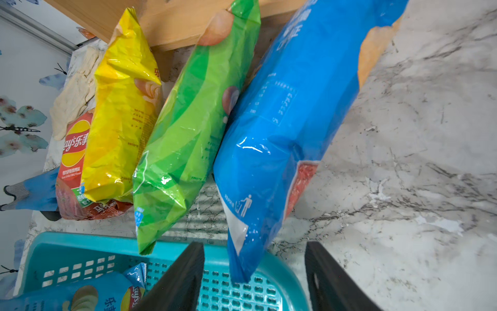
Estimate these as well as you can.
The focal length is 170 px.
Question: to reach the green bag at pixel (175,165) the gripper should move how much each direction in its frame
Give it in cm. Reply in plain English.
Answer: 6.2 cm to the left, 1.7 cm up and 5.9 cm forward to reach the green bag.

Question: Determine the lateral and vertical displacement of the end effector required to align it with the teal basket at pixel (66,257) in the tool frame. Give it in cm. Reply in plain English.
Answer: Shift it 25.5 cm to the left and 13.8 cm down.

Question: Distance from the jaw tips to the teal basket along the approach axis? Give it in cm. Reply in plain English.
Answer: 9.1 cm in the pointing direction.

